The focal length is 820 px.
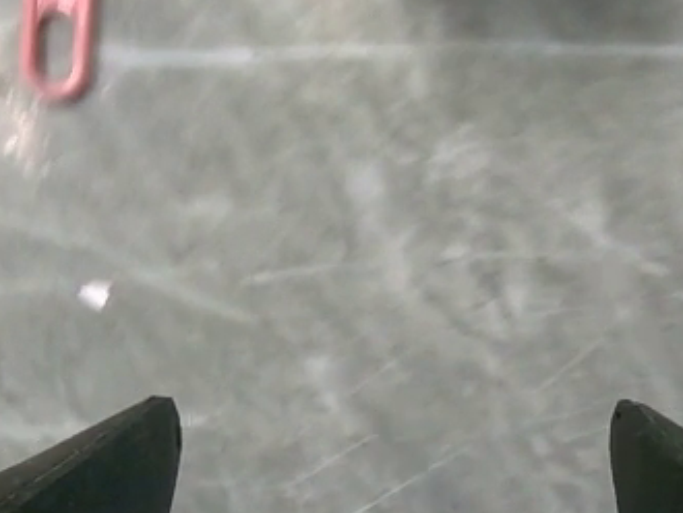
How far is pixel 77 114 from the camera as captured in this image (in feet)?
0.939

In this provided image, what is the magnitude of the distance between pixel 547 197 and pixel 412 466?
0.112 meters

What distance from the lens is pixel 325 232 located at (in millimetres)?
294

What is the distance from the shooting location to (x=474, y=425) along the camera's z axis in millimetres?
301

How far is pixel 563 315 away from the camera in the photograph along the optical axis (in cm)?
30.1

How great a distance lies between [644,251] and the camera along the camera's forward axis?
0.991 ft

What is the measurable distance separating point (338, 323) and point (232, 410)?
0.049 metres

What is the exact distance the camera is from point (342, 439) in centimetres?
29.8

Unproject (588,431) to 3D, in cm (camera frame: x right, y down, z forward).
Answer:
(9.6, 6.8, 30.5)

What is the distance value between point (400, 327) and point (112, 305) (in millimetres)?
101

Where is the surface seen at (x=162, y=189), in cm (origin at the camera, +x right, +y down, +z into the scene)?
(-6.1, -2.3, 28.9)

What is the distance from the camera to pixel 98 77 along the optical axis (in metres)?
0.286

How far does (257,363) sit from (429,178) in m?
0.090

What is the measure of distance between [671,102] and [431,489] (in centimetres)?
17.1

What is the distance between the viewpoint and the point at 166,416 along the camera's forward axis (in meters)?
0.146

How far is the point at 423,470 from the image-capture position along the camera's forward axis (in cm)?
30.1

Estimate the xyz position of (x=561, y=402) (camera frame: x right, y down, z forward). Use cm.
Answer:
(8.5, 5.6, 30.3)

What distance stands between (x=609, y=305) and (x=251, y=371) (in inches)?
5.36
